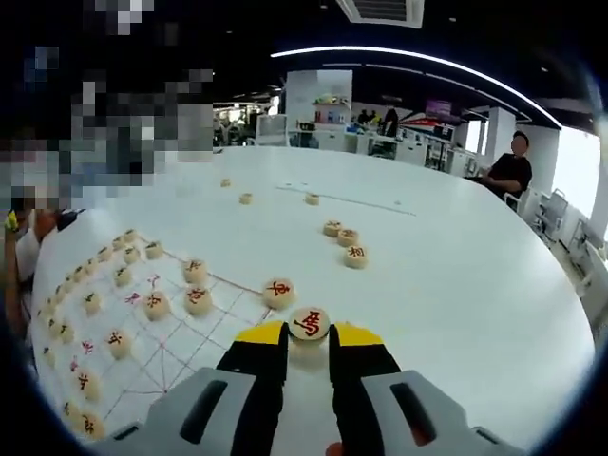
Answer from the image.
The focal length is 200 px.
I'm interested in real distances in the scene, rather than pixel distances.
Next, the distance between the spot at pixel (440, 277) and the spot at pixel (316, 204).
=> 0.232 m.
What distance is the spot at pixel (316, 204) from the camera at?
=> 0.350 m.
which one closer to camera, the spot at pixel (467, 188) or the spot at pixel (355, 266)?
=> The spot at pixel (355, 266).
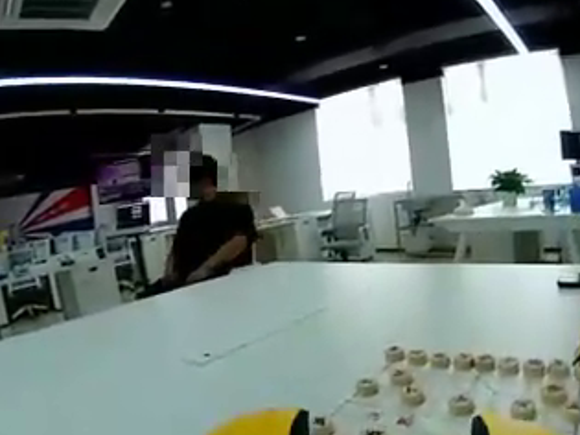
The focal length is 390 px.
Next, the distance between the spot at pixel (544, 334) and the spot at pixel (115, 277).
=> 3.263 m.
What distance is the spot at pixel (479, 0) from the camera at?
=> 2.629 m.
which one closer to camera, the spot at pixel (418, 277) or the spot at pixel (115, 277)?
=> The spot at pixel (418, 277).
